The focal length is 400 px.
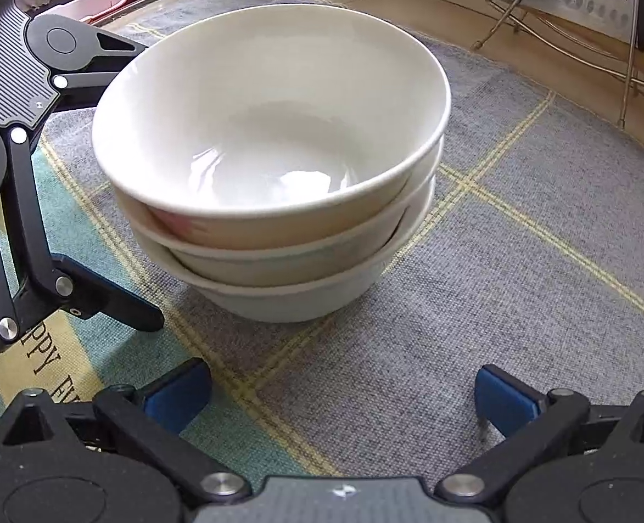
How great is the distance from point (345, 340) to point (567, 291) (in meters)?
0.108

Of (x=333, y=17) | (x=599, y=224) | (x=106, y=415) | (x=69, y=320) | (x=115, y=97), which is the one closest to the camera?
(x=106, y=415)

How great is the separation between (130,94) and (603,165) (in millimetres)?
273

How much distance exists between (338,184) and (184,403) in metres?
0.091

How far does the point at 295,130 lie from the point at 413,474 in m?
0.137

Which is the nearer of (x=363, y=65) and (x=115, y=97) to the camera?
(x=115, y=97)

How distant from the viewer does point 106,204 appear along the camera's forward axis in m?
0.206

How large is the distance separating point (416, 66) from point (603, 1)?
9.94 inches

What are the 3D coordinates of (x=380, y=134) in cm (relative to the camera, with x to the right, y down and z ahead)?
(2.0, -4.5, 14.0)

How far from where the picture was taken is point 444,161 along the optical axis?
0.217 m

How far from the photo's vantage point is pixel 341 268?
4.52 inches

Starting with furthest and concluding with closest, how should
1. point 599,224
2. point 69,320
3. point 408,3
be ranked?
point 408,3 > point 599,224 > point 69,320

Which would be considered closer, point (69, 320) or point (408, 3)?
point (69, 320)

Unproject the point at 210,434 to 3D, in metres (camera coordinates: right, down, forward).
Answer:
(-0.042, 0.063, 0.137)

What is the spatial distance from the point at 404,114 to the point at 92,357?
158 mm

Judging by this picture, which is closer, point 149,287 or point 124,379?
point 124,379

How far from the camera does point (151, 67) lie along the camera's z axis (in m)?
0.127

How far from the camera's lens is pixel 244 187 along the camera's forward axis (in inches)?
5.76

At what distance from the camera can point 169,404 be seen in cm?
10.5

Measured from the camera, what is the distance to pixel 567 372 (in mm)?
144

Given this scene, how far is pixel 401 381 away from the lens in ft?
0.481

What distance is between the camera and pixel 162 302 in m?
0.169

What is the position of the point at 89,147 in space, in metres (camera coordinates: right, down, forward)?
(-0.158, -0.078, 0.238)
